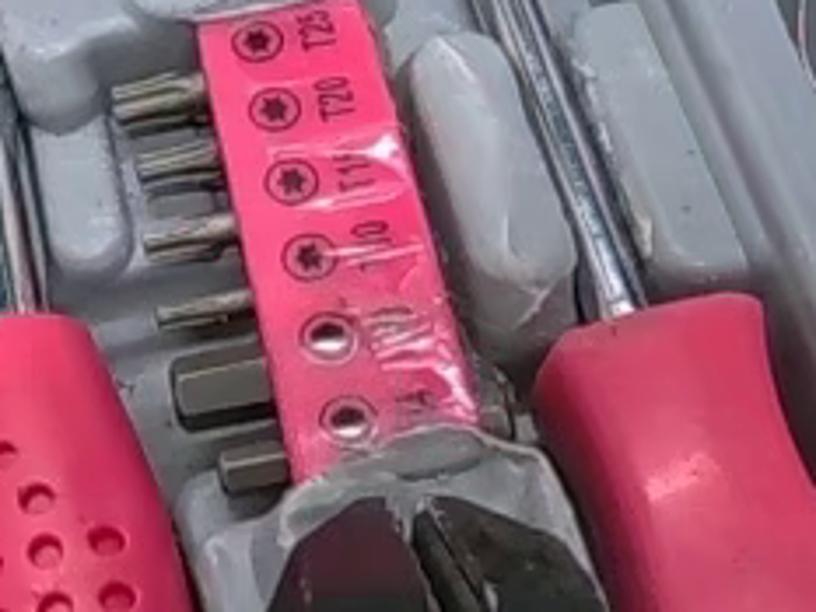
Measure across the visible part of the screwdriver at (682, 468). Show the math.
Physical size ~ 1.6 cm
Edges: (582, 513), (787, 421)
Apparent size = sqrt((787 - 582)**2 + (513 - 421)**2) = 225 px
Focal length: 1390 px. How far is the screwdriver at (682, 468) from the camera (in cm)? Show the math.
Distance = focal length * physical size / apparent size = 1390 * 1.6 / 225 = 9.9 cm
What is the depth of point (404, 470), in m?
0.104
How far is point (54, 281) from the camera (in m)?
0.122
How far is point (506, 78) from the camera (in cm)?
12.0
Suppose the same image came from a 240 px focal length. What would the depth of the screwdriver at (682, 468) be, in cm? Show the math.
Distance = focal length * physical size / apparent size = 240 * 1.6 / 225 = 1.7 cm
